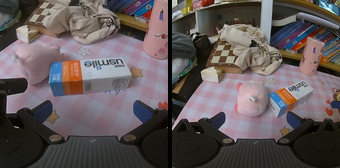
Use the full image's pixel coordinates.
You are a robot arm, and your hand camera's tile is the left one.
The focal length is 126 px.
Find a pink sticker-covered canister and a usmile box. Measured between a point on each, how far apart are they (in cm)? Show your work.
Pink sticker-covered canister: pixel (163, 30), depth ≈ 26.0 cm
Usmile box: pixel (90, 75), depth ≈ 21.6 cm
Difference in the image plane ≈ 20.7 cm
Depth difference = 26.0 - 21.6 = 4.4 cm
Straight-line distance = sqrt(difference in the image plane^2 + depth difference^2) = sqrt(20.7^2 + 4.4^2) = 21.2 cm
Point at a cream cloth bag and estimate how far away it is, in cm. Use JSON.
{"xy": [83, 13], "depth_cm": 34.7}
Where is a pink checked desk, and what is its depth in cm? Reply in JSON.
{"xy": [96, 110], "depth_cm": 21.2}
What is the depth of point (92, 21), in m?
0.343
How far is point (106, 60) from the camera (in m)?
0.246
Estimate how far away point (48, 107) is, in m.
0.118
